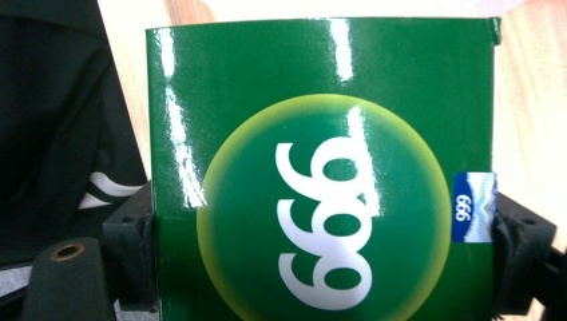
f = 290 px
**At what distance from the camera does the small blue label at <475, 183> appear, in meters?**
0.07 m

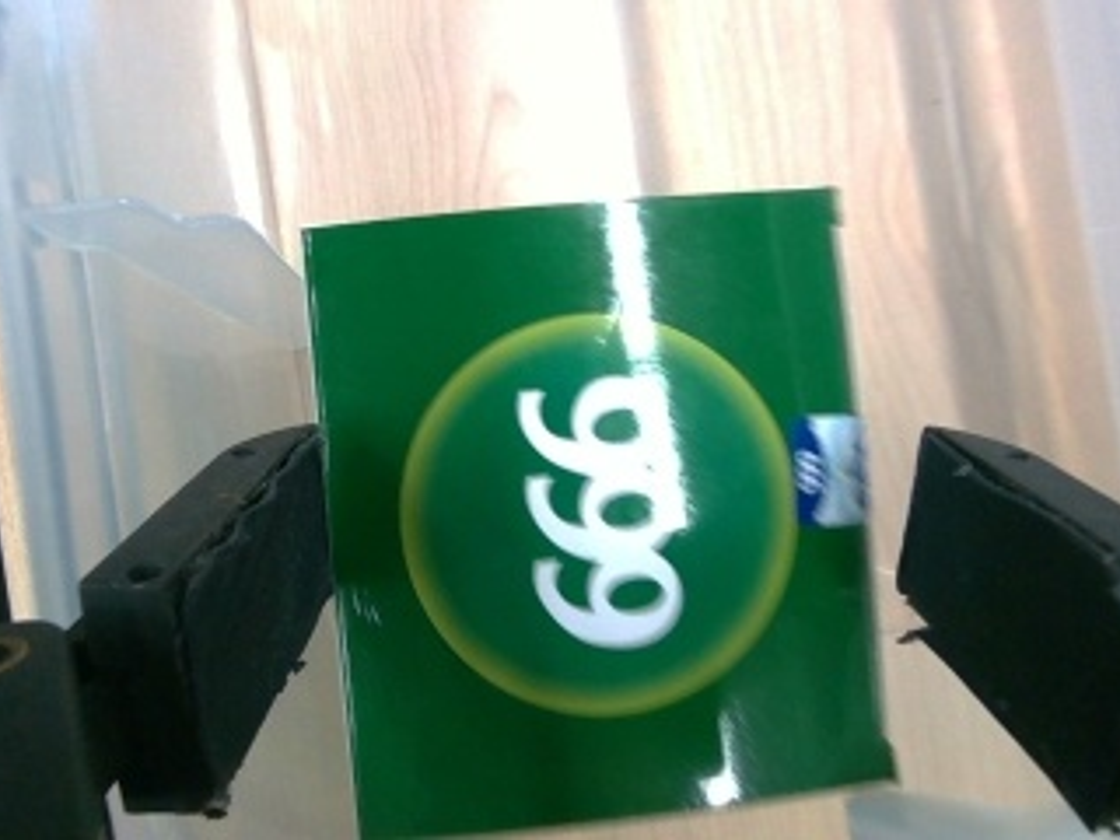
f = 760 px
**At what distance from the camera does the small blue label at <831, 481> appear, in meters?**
0.11 m

